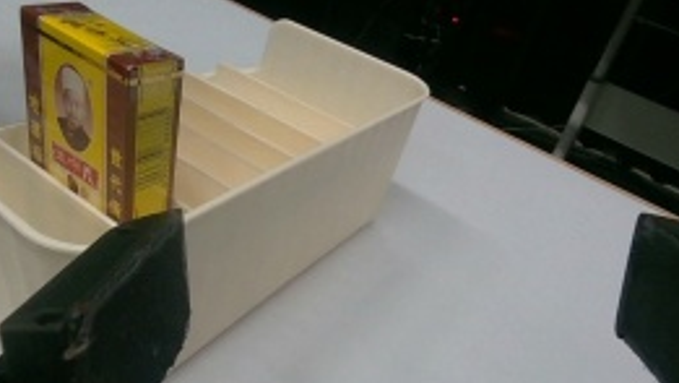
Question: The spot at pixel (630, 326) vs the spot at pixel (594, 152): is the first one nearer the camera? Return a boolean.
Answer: true

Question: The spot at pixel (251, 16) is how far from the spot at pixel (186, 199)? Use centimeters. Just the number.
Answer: 39.9

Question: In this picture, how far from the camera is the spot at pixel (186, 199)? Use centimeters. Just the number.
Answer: 31.2

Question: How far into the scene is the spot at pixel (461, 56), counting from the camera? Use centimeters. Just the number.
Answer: 226.7

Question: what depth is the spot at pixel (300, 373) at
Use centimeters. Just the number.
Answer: 25.5

